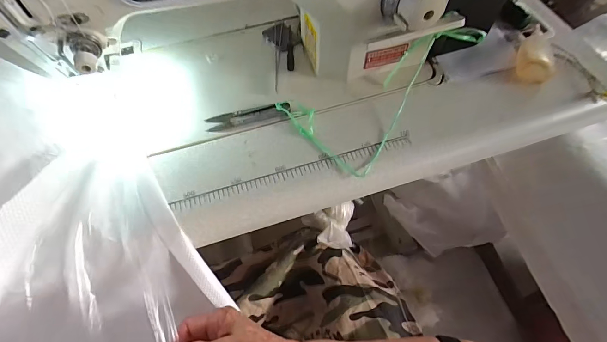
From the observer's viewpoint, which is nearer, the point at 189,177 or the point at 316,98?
the point at 189,177

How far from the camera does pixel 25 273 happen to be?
0.312 m

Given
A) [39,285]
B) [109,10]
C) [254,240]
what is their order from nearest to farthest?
[109,10]
[39,285]
[254,240]

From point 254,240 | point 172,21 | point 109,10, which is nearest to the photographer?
point 109,10

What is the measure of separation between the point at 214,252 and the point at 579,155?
0.745m

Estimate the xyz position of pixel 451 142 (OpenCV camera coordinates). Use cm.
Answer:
(16.4, -3.1, 37.6)

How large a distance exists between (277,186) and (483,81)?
0.930 ft

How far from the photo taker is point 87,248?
0.323m

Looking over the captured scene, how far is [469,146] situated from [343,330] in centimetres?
27.1

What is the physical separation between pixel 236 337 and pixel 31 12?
32.1 centimetres

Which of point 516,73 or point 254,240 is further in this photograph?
point 254,240

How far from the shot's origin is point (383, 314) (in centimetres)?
43.9

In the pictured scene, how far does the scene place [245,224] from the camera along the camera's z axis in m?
0.354

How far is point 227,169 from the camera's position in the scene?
36.3cm

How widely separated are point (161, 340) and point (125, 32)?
39.4cm

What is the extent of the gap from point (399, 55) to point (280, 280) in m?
0.348

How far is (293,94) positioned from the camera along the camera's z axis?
1.356 ft

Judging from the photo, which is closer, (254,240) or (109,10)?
(109,10)

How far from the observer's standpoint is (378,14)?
350mm

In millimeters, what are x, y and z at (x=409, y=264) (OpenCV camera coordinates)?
(271, 239, 866)

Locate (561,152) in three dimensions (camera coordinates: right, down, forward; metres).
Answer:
(0.400, -0.029, 0.525)

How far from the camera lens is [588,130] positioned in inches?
19.43

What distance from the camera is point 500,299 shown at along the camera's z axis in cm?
78.5
